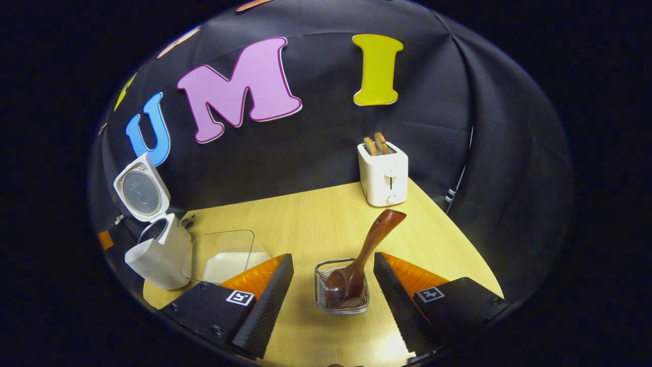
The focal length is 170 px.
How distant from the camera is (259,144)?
18.31 inches

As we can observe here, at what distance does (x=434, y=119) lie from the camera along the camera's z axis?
0.431 m

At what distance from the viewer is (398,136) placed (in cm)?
50.9

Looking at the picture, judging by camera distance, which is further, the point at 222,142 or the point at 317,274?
the point at 222,142

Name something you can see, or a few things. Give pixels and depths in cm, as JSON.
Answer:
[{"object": "brown wooden spoon", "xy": [364, 255], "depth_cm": 19.4}, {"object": "small chopstick holder", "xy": [341, 305], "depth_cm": 17.2}, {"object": "white toaster", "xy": [383, 171], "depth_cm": 40.1}, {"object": "wooden table", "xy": [305, 224], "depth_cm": 47.1}]

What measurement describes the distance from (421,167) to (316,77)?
1.688 ft

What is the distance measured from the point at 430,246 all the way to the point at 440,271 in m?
0.079

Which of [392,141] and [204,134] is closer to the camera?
[204,134]

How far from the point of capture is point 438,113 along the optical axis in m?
0.413

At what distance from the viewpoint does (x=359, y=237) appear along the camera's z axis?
0.391 m

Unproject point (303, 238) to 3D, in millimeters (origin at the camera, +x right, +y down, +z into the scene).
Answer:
(-64, 153, 422)

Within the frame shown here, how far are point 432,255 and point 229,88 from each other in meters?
0.686

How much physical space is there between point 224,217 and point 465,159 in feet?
3.301

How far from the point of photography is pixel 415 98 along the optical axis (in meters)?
0.405

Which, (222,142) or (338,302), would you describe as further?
(222,142)

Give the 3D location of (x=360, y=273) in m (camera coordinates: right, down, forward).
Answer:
(0.045, 0.131, 0.191)

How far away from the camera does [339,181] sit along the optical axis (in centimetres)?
62.6

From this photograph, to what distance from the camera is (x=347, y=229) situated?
0.423 m
